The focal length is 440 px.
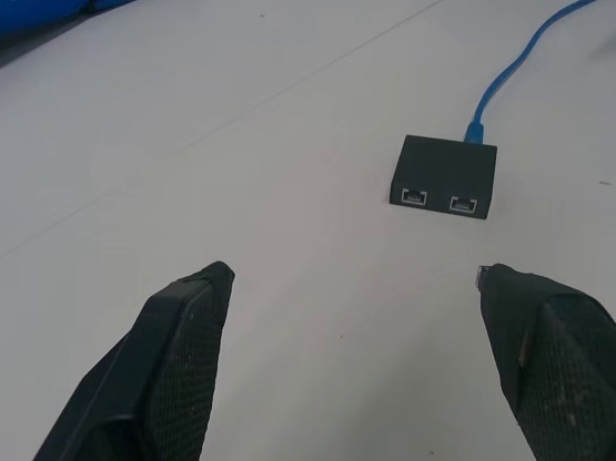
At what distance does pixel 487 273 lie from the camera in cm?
9.9

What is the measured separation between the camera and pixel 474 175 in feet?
0.75

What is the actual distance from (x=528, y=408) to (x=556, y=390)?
0.01m

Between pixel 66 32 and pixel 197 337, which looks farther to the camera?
pixel 66 32

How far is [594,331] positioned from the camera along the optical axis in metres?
0.06

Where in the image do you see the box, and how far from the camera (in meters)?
(446, 175), 0.231 meters

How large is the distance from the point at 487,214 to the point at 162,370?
0.669 feet

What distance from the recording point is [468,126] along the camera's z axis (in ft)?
0.88

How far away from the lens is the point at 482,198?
0.22 meters

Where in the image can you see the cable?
[518, 58]

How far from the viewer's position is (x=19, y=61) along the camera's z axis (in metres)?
0.46

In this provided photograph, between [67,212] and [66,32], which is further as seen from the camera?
[66,32]

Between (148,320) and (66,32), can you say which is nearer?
(148,320)

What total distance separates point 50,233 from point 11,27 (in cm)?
32.2

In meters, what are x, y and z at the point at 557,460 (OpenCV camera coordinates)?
(0.040, 0.037, 0.066)

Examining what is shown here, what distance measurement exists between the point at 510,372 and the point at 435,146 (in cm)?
18.2

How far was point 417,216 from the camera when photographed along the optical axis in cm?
23.9

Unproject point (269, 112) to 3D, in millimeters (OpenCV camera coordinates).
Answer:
(-28, -88, 328)

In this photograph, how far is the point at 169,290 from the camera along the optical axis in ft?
0.27
